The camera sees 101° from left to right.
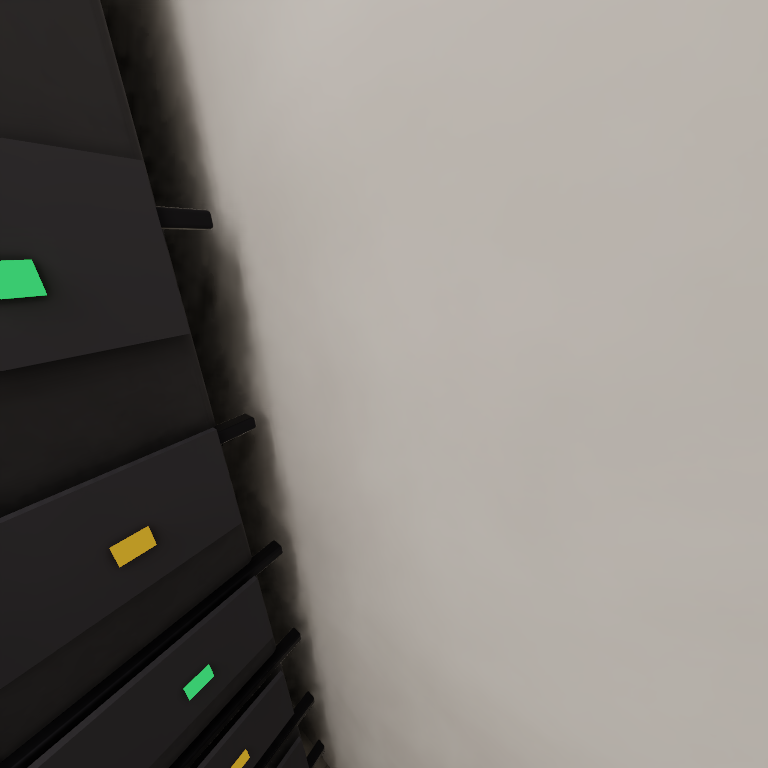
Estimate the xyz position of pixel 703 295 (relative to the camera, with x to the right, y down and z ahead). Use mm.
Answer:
(181, -50, 176)

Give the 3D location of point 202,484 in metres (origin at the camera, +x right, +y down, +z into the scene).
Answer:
(-0.261, 0.145, 0.448)

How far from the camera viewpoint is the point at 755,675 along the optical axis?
0.729ft

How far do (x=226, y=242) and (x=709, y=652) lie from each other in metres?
0.663

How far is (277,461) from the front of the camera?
1.934ft

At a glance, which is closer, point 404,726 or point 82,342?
point 82,342

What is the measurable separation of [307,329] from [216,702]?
0.768 meters

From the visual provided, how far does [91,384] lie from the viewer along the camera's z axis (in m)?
0.357

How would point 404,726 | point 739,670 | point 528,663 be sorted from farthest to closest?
point 404,726 → point 528,663 → point 739,670

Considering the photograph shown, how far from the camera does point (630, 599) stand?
10.22 inches

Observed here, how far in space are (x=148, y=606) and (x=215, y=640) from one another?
138 mm

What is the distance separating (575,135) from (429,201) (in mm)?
102

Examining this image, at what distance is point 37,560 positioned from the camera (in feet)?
1.066

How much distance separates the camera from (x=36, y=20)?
0.273 metres

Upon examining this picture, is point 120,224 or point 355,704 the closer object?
point 120,224

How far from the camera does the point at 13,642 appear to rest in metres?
0.325

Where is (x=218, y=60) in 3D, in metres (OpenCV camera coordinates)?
(-0.183, -0.358, 0.345)

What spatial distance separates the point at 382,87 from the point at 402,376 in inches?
9.56

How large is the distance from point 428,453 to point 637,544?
18.6cm

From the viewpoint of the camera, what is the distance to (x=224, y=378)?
613 mm

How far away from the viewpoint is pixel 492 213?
0.228 metres

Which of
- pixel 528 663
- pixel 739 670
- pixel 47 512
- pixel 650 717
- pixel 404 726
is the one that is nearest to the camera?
pixel 739 670

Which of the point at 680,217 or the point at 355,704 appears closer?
the point at 680,217
